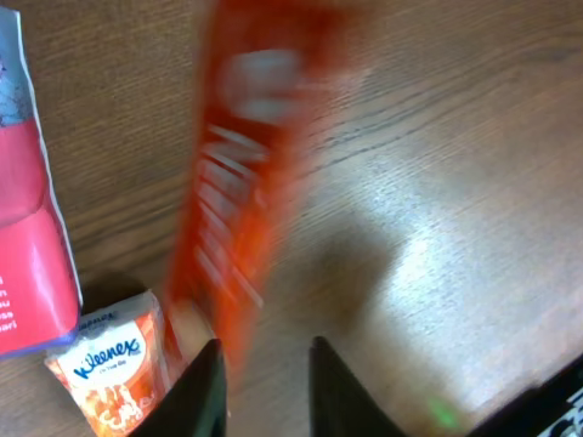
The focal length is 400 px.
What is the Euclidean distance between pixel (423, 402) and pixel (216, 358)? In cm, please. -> 31.0 cm
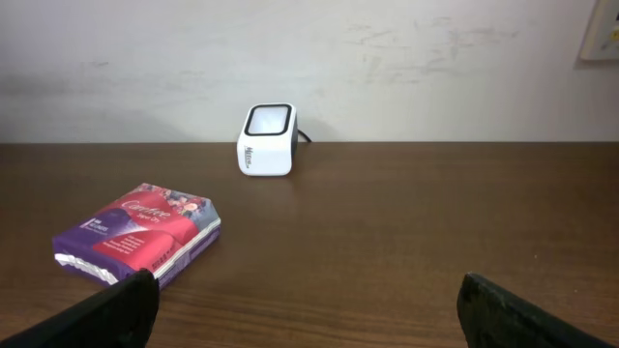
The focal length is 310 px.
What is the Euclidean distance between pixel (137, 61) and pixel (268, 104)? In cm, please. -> 29.2 cm
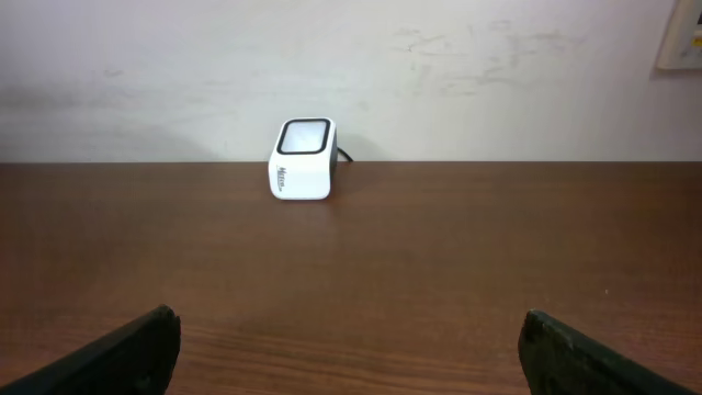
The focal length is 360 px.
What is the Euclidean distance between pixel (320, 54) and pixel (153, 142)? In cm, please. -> 38.5 cm
